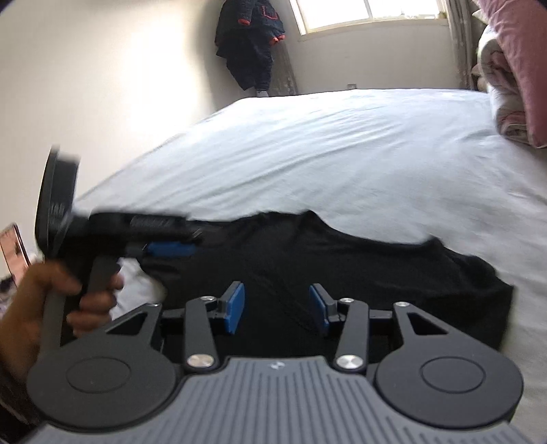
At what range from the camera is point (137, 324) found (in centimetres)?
7.7

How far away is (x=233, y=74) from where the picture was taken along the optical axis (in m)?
1.993

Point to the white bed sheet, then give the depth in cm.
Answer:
[325, 153], 52.2 cm

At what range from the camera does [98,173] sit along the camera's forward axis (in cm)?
143.6

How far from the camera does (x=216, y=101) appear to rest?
6.870 feet

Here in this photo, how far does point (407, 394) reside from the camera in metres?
0.041

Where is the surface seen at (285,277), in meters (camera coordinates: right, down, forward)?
(0.011, 0.056, 0.276)

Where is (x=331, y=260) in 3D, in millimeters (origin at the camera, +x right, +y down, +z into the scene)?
(62, 37, 276)

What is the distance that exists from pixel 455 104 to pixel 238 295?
3.063ft

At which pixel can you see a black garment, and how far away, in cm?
[359,273], 24.9 cm

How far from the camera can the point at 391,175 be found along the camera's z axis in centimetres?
38.8

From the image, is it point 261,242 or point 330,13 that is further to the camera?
point 330,13

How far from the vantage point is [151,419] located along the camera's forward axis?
35mm

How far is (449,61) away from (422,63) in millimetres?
239

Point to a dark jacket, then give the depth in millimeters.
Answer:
(253, 44), 1789 millimeters

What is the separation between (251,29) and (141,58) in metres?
0.965

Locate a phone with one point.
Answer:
[13, 252]

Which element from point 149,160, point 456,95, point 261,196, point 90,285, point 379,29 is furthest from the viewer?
point 379,29

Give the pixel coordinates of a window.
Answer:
(369, 13)

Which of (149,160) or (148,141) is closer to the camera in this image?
(149,160)

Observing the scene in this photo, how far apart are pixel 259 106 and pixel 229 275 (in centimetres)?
117.9

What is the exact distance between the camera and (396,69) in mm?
1638
